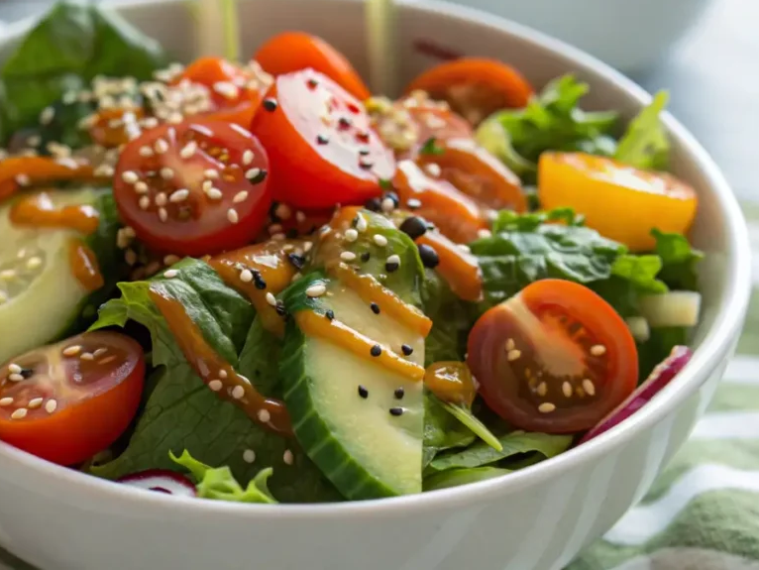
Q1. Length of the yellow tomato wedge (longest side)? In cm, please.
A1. 3 centimetres.

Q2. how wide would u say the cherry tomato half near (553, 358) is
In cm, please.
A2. 3 centimetres.

